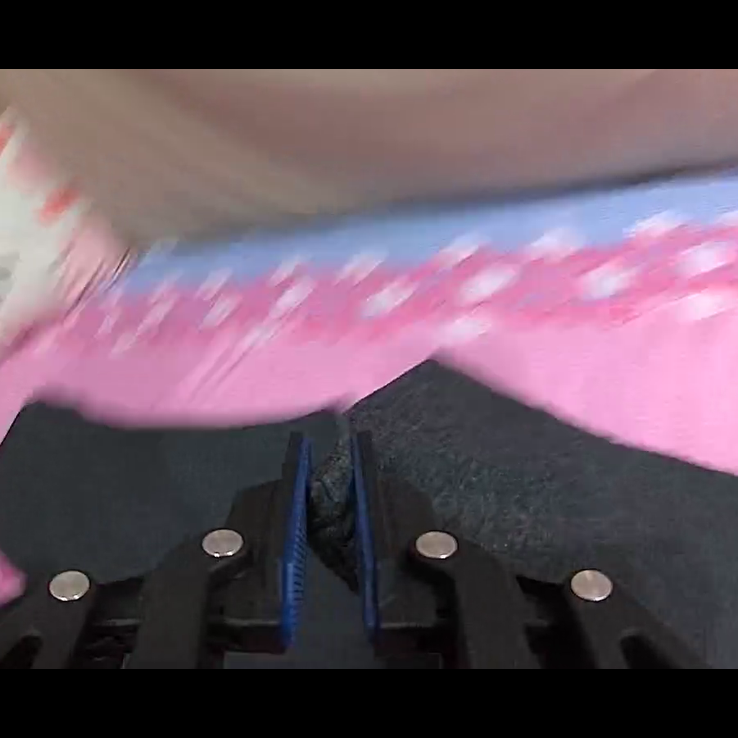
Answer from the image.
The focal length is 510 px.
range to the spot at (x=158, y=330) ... 21 inches
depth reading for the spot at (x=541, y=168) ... 18 inches
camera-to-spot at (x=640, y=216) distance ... 16 inches
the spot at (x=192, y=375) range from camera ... 17 inches
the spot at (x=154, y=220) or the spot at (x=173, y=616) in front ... the spot at (x=173, y=616)
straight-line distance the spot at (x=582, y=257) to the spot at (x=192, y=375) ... 14 inches
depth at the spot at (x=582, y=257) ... 16 inches
